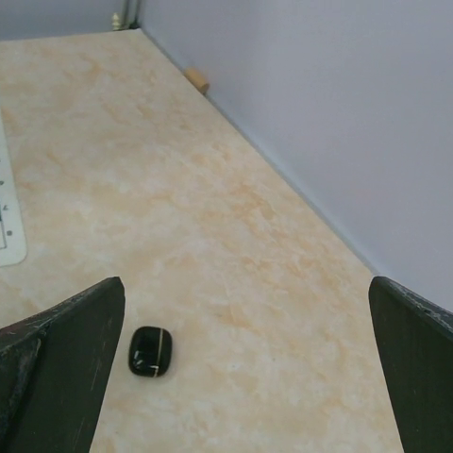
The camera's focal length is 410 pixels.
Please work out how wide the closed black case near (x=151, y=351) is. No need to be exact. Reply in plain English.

The closed black case near (x=151, y=351) has a width of 4cm.

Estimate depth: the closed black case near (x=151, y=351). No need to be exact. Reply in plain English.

The depth of the closed black case near (x=151, y=351) is 43cm.

